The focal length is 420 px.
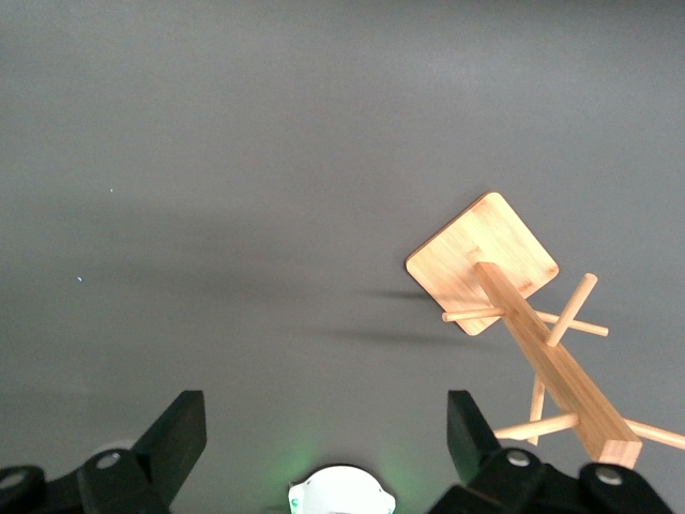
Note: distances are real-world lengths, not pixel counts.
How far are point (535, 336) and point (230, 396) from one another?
1.618ft

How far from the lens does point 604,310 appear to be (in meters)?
0.616

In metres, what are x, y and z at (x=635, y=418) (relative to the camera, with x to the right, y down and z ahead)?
(0.478, 0.264, 0.678)

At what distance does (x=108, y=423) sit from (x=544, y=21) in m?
0.883

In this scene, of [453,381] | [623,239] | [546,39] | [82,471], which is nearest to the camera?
[82,471]

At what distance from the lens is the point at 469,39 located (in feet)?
1.648

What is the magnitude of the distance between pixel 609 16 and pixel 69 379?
931 millimetres

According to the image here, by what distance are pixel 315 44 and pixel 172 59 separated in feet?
0.591

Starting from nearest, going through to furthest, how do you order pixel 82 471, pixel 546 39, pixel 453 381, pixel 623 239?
pixel 82 471 < pixel 546 39 < pixel 623 239 < pixel 453 381

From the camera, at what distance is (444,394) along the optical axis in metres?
0.670

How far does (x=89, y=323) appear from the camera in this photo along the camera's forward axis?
0.639 meters

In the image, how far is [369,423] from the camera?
2.267 ft

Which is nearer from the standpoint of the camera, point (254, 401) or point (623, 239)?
point (623, 239)

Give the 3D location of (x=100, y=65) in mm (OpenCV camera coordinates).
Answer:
(-311, -244, 520)

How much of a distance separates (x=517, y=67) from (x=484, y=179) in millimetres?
141

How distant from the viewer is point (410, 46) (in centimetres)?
50.6

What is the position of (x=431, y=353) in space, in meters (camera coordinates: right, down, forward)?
(0.134, 0.149, 0.645)

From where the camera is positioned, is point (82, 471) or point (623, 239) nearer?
point (82, 471)

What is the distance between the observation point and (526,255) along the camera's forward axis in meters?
0.578

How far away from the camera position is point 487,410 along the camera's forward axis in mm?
678

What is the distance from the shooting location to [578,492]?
9.8 centimetres

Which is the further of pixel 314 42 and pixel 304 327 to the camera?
pixel 304 327

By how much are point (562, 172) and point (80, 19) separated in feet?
2.108
